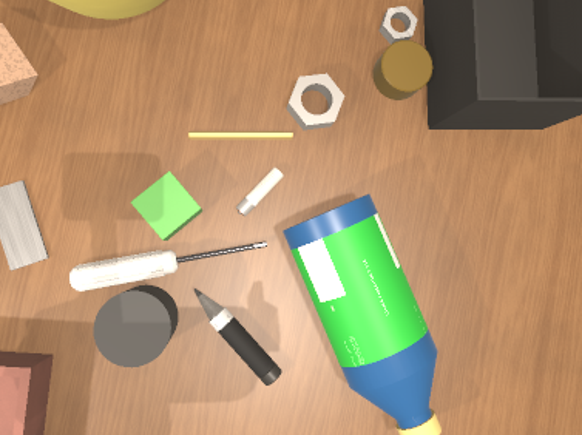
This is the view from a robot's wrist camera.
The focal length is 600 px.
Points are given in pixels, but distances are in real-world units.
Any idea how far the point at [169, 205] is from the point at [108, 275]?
68 millimetres.
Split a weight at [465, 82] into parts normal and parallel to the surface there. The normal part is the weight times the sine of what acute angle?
0 deg.
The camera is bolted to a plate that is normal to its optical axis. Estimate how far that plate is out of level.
7 deg.
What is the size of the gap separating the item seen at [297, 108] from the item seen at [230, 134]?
8 millimetres.
